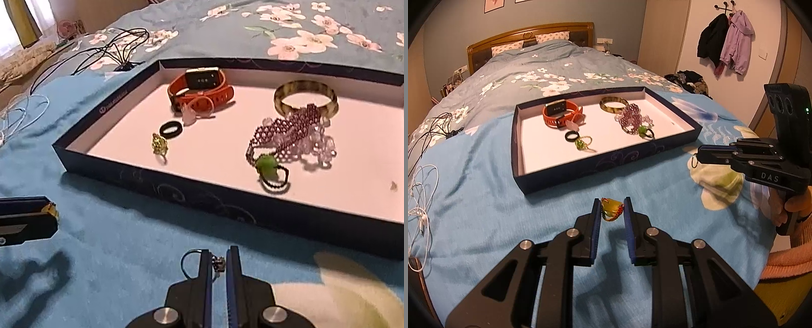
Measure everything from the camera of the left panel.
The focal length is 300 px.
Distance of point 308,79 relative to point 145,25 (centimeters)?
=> The distance is about 101.4 cm.
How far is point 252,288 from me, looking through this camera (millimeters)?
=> Close to 87 mm.
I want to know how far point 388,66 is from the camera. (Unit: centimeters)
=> Maybe 44.7 cm.
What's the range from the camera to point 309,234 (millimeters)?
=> Roughly 161 mm from the viewpoint.
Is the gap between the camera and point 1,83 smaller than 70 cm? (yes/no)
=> No
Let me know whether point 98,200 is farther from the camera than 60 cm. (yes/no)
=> No
